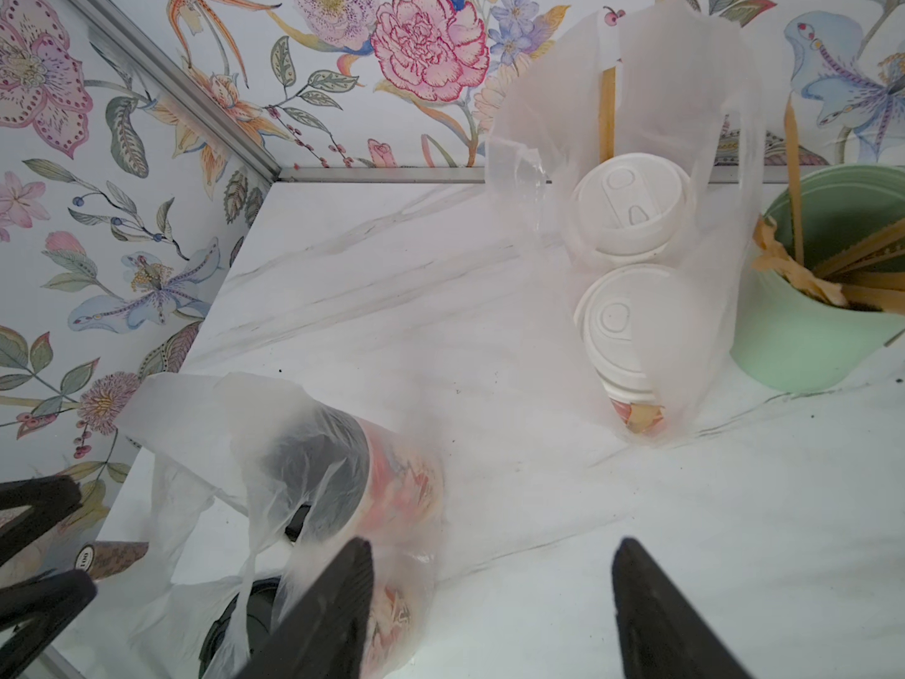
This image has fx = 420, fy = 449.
The mint-green cup sits 29.2 cm from the gripper's fingertips.
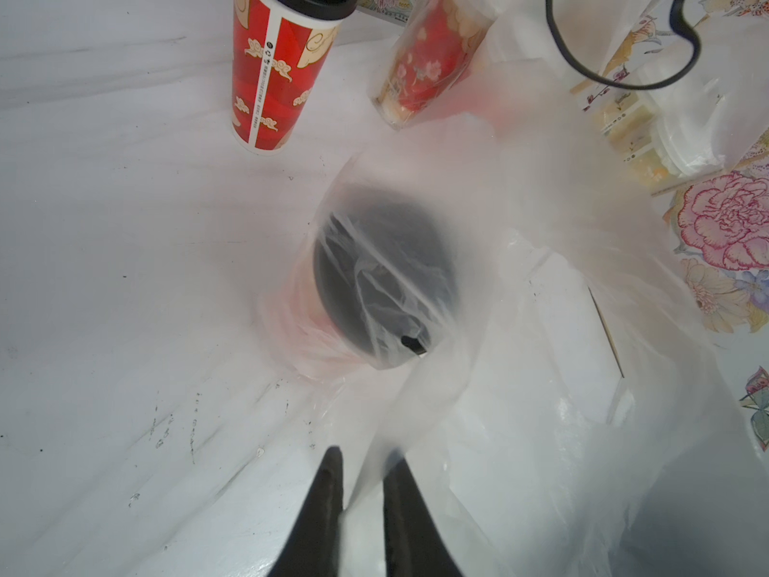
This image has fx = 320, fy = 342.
The cup at 284,32 sits 25.0 cm from the gripper's fingertips.
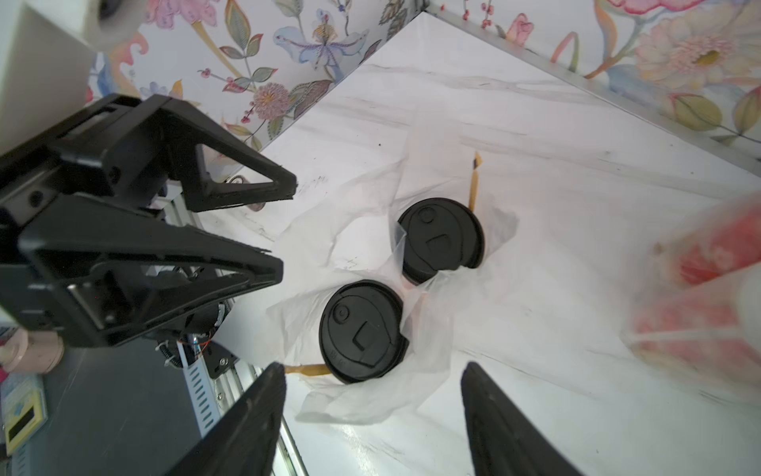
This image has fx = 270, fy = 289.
The black lid at 363,342 sits 13.9 cm from the gripper's fingertips.
